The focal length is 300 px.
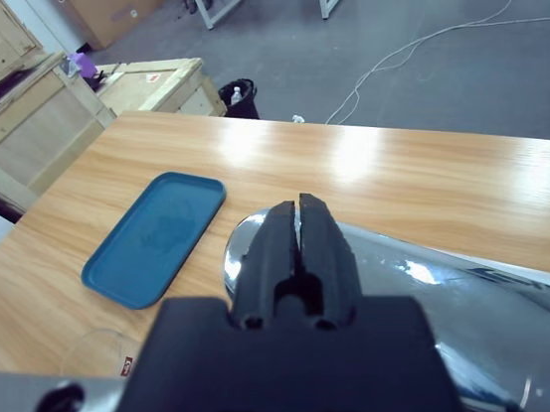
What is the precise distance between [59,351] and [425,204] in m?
0.542

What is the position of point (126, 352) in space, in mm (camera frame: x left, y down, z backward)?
(191, 190, -376)

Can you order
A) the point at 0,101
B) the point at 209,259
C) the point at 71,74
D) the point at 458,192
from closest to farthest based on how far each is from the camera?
1. the point at 458,192
2. the point at 209,259
3. the point at 0,101
4. the point at 71,74

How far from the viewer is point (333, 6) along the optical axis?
103.26 inches

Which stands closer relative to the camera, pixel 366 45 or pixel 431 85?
pixel 431 85

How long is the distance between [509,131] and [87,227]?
1.648 meters

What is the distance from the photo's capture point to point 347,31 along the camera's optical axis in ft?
7.530

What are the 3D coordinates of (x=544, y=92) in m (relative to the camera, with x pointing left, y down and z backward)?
(-1.313, -0.556, -1.391)

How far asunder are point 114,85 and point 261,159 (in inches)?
48.00

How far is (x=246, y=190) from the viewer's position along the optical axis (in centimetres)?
49.4

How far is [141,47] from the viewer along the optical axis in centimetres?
348.9

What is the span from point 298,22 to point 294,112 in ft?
4.126

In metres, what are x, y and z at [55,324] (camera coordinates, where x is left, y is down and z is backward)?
(0.329, 0.177, -0.443)

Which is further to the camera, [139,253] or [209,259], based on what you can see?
[139,253]

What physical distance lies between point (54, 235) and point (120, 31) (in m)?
4.510

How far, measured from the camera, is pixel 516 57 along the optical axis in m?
1.600

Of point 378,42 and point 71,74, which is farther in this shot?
point 378,42

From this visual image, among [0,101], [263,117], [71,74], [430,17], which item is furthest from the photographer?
[430,17]

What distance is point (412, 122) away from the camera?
1525mm

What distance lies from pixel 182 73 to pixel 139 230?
970 mm

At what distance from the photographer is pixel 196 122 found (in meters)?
0.667

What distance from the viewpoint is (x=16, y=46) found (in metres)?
0.794

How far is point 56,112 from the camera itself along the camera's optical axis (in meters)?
0.898
